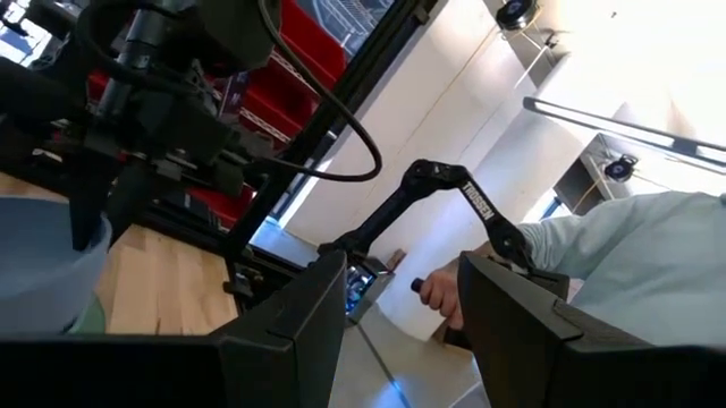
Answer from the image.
| camera range to the spot at column 259, row 183 | 0.75 metres |
| camera range to the spot at column 123, row 81 | 0.25 metres |
| camera range to the spot at column 337, row 188 | 3.43 metres |
| camera range to the spot at column 562, row 66 | 3.37 metres |
| camera range to the spot at column 314, row 209 | 3.43 metres |
| camera range to the spot at column 669, row 69 | 2.70 metres |
| the spot at column 405, row 367 distance from viewpoint | 2.67 metres |
| Distance (the spot at column 405, row 367, the spot at column 123, row 81) | 2.76 metres |
